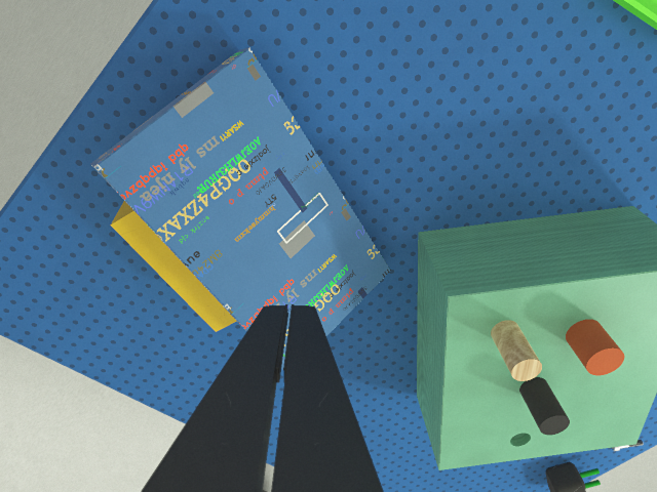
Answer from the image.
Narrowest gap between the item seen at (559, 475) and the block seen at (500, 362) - 11 cm
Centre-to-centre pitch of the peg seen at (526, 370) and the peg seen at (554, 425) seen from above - 5 cm
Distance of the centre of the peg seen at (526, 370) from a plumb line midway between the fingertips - 13 cm
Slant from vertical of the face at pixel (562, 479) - 1°
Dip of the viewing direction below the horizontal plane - 57°
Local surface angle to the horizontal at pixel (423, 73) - 0°
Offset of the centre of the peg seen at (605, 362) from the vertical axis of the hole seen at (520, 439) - 9 cm
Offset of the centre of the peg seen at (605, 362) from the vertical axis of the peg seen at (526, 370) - 4 cm
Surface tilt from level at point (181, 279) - 0°
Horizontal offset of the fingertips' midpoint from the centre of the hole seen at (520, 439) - 22 cm
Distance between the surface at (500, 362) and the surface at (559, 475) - 23 cm
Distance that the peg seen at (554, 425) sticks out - 3 cm
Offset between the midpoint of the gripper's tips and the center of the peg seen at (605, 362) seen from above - 18 cm
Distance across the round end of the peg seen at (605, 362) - 2 cm
